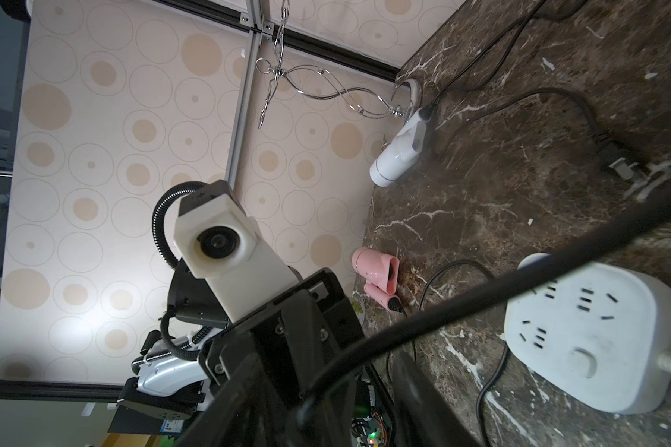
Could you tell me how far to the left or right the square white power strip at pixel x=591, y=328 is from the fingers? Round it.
right: 20 centimetres
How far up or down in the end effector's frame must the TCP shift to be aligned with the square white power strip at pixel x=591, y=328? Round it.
down: 6 centimetres
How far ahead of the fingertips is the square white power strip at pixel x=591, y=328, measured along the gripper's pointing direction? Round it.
7 centimetres
